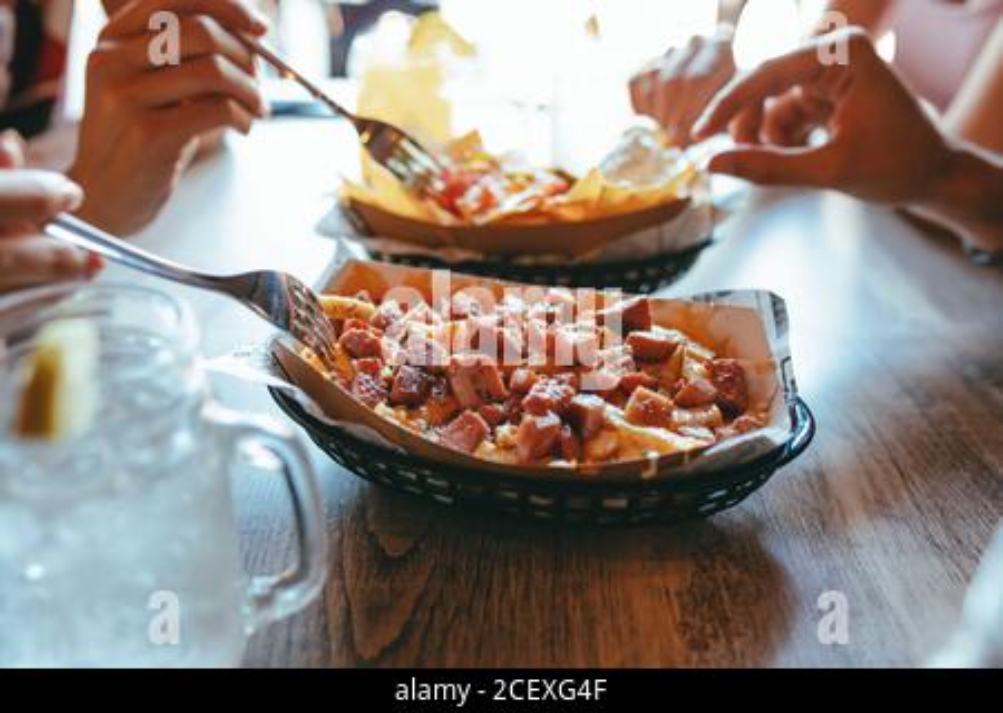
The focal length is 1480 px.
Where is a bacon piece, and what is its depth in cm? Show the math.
Position in the image: (475, 379)
Endpoints: (451, 362), (502, 397)
Apparent size = sqrt((502 - 451)^2 + (397 - 362)^2) = 62 px
Actual size ≈ 2.8 cm
Distance = focal length * actual size / apparent size = 1480 * 2.8 / 62 = 66.8 cm
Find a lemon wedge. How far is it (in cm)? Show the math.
Position in the image: (61, 382)
Endpoints: (47, 440), (76, 319)
Apparent size = sqrt((76 - 47)^2 + (440 - 319)^2) = 124 px
Actual size ≈ 4.0 cm
Distance = focal length * actual size / apparent size = 1480 * 4.0 / 124 = 47.7 cm
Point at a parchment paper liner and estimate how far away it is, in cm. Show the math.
Position in the image: (694, 315)
Endpoints: (284, 368), (792, 377)
Apparent size = sqrt((792 - 284)^2 + (377 - 368)^2) = 508 px
Actual size ≈ 23.8 cm
Distance = focal length * actual size / apparent size = 1480 * 23.8 / 508 = 69.3 cm
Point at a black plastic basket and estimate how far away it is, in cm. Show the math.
Position in the image: (556, 493)
Endpoints: (275, 399), (801, 453)
Apparent size = sqrt((801 - 275)^2 + (453 - 399)^2) = 529 px
Actual size ≈ 21.2 cm
Distance = focal length * actual size / apparent size = 1480 * 21.2 / 529 = 59.3 cm
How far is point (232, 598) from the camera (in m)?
0.519
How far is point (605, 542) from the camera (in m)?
0.617
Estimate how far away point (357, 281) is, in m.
0.769
